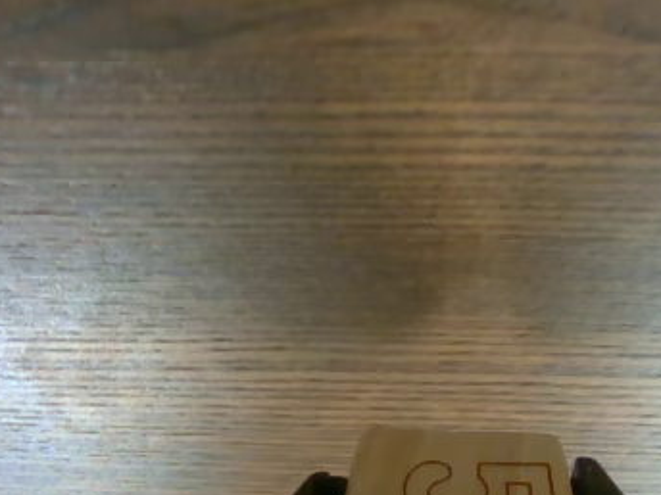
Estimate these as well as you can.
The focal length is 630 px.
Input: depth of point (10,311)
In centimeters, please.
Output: Roughly 13.5 cm.
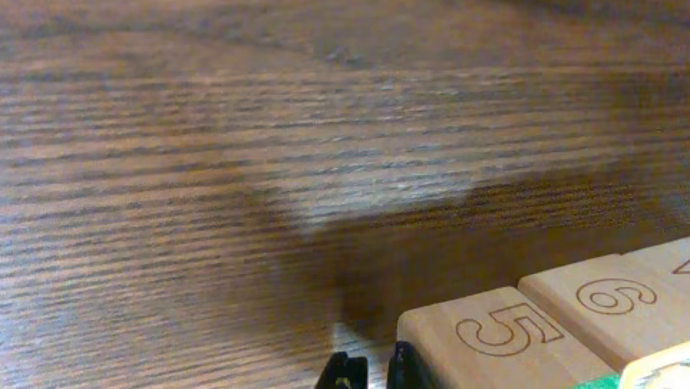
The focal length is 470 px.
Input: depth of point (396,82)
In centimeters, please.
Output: Roughly 8.1 cm.
